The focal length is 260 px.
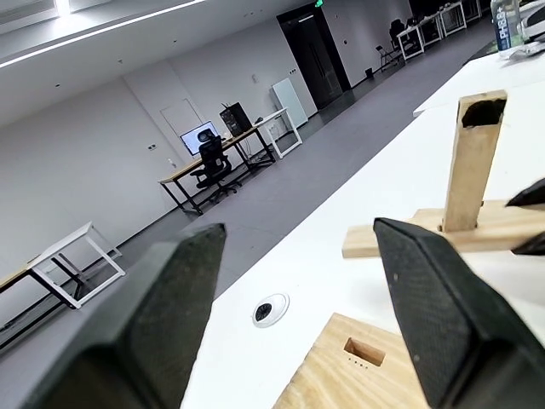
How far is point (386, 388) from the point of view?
193 millimetres

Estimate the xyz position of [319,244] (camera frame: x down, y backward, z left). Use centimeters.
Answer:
(4.6, -45.2, -6.6)

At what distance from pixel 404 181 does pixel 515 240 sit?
0.975 ft

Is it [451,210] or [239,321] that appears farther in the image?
[239,321]

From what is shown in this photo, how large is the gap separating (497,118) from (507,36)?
3.129ft

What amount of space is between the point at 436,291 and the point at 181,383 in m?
0.069

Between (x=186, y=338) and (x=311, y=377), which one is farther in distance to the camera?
(x=311, y=377)

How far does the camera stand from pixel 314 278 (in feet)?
1.263

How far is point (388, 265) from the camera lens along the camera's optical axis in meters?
0.086

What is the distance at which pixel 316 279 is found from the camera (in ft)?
1.249

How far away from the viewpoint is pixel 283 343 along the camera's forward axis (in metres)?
0.315

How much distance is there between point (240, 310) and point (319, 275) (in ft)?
0.445

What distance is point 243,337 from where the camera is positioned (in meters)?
0.353

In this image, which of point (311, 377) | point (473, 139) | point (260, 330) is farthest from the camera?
point (260, 330)

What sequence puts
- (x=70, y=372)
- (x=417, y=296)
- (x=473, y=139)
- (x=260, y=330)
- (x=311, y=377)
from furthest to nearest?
(x=260, y=330) → (x=311, y=377) → (x=473, y=139) → (x=417, y=296) → (x=70, y=372)

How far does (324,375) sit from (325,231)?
277 mm

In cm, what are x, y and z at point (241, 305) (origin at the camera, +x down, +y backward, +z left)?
(13.9, -41.1, 6.5)

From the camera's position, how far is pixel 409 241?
72 mm

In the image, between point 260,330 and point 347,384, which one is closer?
point 347,384

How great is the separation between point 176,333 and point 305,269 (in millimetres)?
355

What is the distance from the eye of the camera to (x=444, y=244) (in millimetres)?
68

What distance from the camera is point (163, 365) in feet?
0.205

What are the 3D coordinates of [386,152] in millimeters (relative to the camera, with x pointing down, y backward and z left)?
(-159, -622, -250)
